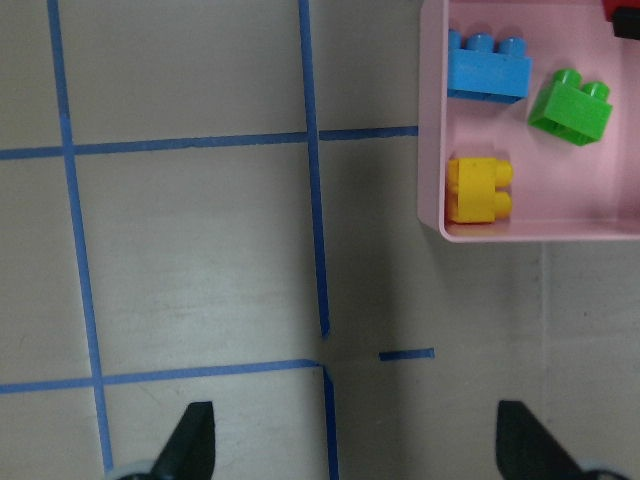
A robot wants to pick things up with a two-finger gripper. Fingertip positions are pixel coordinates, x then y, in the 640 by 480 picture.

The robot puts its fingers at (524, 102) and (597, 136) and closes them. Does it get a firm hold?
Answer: Yes

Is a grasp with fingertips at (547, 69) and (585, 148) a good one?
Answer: Yes

